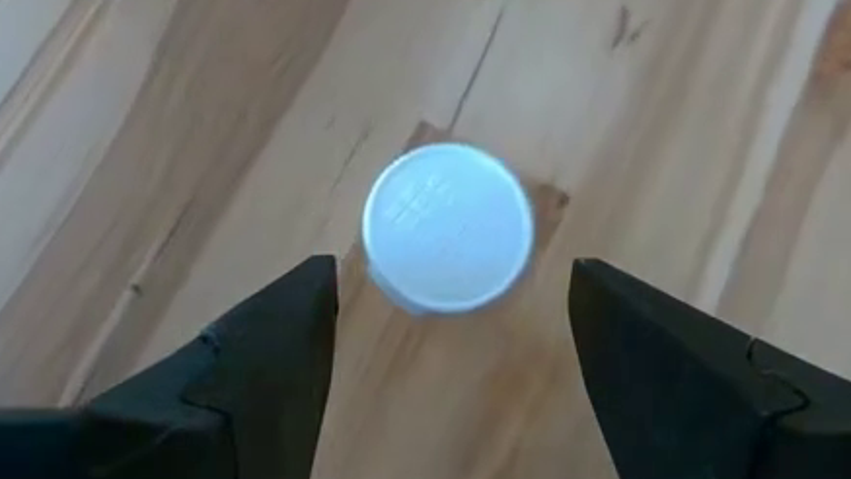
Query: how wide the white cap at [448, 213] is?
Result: Approx. 2.7cm
